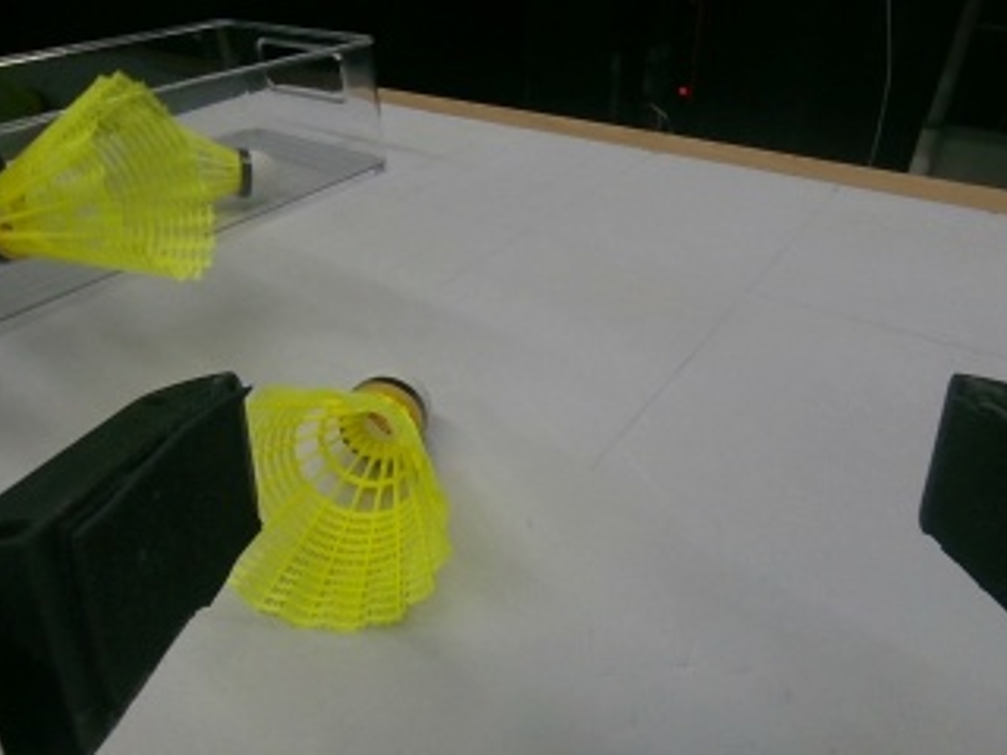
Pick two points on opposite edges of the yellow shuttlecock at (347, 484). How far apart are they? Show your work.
Physical size: about 6.1 cm
Edge pixels: (334, 626), (356, 388)
Apparent size = sqrt((356 - 334)^2 + (626 - 388)^2) = 239 px
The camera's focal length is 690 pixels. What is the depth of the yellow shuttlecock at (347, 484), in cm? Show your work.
Depth = focal length * physical size / apparent size = 690 * 6.1 / 239 = 17.6 cm
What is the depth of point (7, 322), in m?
0.294
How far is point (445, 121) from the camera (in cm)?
52.3
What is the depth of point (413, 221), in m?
0.369
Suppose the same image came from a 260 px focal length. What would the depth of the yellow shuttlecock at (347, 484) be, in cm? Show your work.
Depth = focal length * physical size / apparent size = 260 * 6.1 / 239 = 6.6 cm
